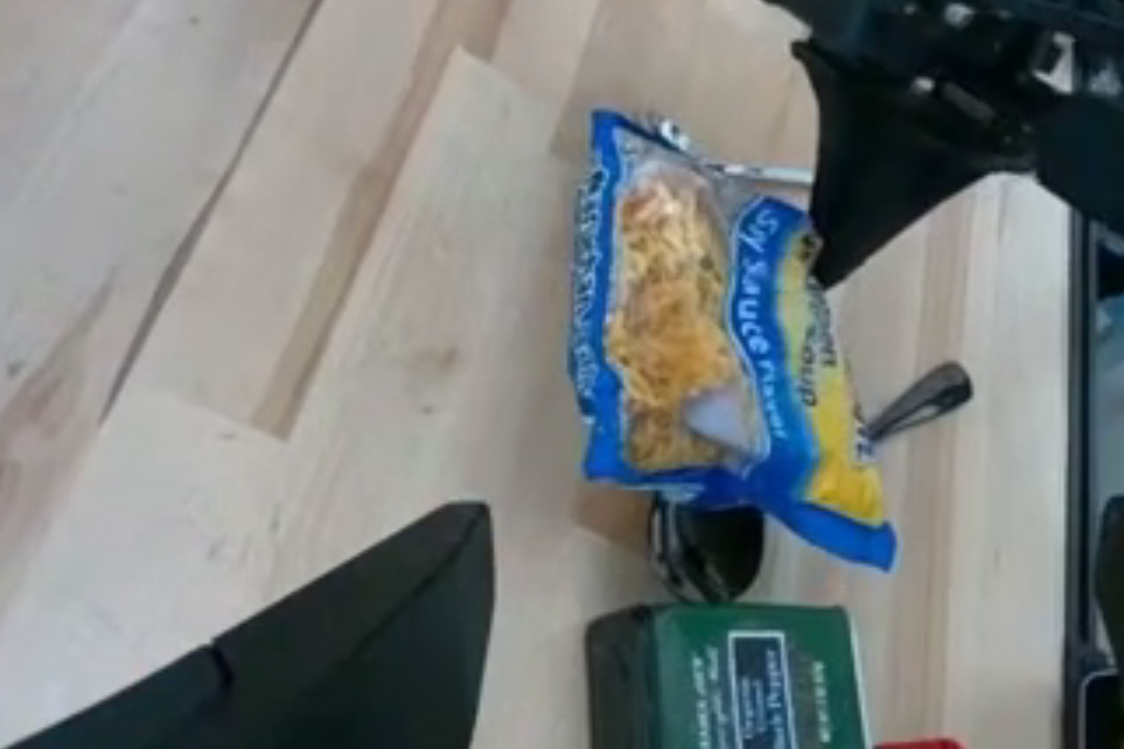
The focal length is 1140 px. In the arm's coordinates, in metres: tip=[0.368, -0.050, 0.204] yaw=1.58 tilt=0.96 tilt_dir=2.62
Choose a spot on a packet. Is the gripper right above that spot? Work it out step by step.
Packet: pixel (705, 337)
Spot straight below the gripper: (213, 740)
Gap right in the image ≈ 0.111 m
Gap up in the image ≈ 0.119 m
Image right, in the arm's axes = (cos(yaw), sin(yaw)) = (cos(1.58), sin(1.58)) = (-0.009, 1.000)
Image up, in the arm's axes = (-sin(yaw), cos(yaw)) = (-1.000, -0.009)
Move = gap right × image right + gap up × image up = 0.111 × (-0.009, 1.000) + 0.119 × (-1.000, -0.009) = (-0.120, 0.110) m
Goal = tip + move = (0.368, -0.050) + (-0.120, 0.110) = (0.248, 0.060) m
Length of the move = √((-0.120)² + 0.110²) = 0.163 m
Lined up (within 0.02 m)? 0.163 ≥ 0.02, so no
